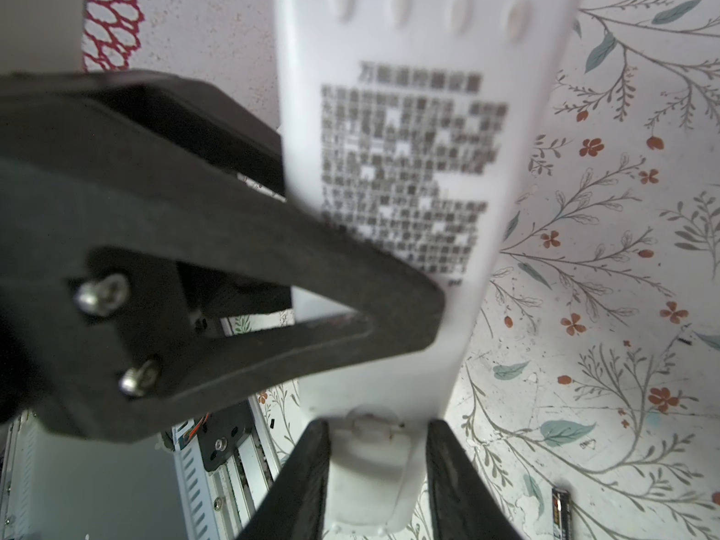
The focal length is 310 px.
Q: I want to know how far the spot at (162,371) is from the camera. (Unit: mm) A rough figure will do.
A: 72 mm
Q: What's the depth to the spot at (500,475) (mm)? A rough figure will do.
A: 206 mm
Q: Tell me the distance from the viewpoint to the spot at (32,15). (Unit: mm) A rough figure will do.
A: 71 mm
